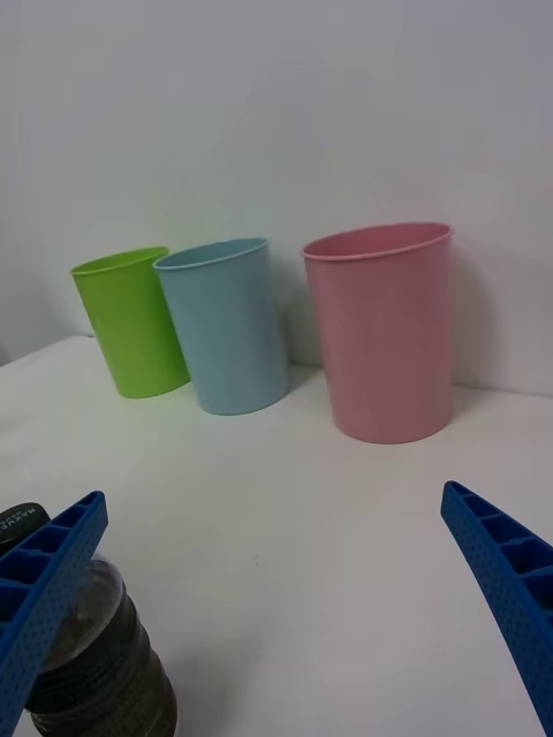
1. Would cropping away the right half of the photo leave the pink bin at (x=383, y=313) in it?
no
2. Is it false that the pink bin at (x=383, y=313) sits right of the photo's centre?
no
